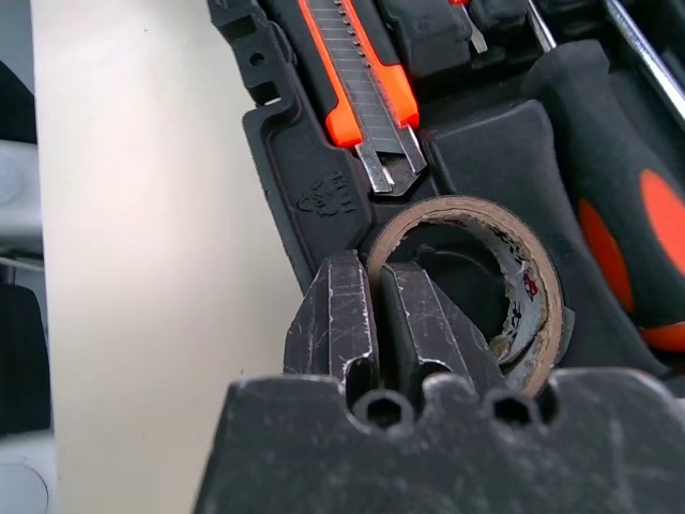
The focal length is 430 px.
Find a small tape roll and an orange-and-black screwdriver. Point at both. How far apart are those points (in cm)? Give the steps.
Small tape roll: at (527, 345), depth ≈ 9.6 cm
Orange-and-black screwdriver: at (348, 61), depth ≈ 13.2 cm
Offset in the image plane ≈ 9.0 cm
Depth offset = 13.2 - 9.6 = 3.6 cm
Straight-line distance = √(offset in the image plane² + depth offset²) = √(9.0² + 3.6²) = 9.7 cm
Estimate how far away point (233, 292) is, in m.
0.141
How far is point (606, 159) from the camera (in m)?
0.115
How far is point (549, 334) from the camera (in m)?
0.091
